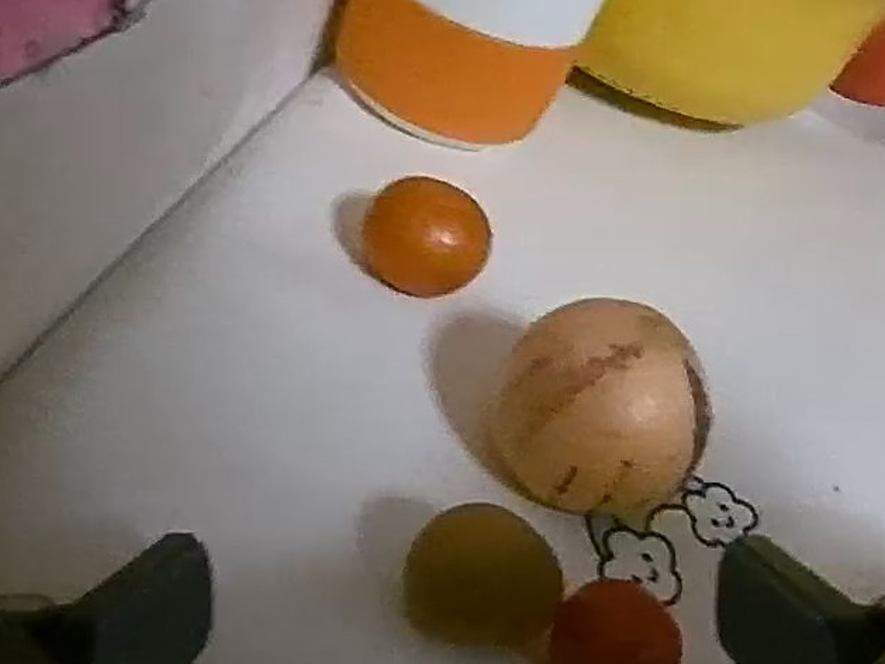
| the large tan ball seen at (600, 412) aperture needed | 46 millimetres |
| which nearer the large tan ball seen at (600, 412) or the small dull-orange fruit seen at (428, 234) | the large tan ball |
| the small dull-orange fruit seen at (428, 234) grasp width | 33 millimetres |
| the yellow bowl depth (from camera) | 376 millimetres |
